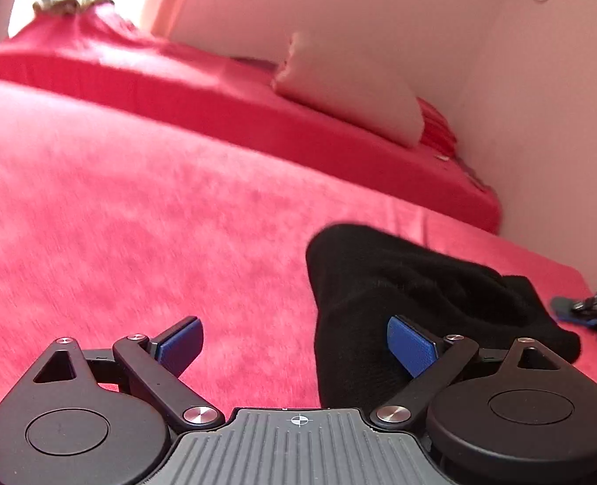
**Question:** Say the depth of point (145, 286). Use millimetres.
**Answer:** 212 millimetres

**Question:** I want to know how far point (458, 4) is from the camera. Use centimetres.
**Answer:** 115.0 centimetres

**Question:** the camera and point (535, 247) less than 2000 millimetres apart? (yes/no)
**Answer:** yes

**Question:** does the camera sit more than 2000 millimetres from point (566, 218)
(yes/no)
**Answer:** no

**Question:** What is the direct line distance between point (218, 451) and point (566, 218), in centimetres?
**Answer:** 120.7 centimetres

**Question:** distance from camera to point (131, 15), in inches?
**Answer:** 43.5 inches

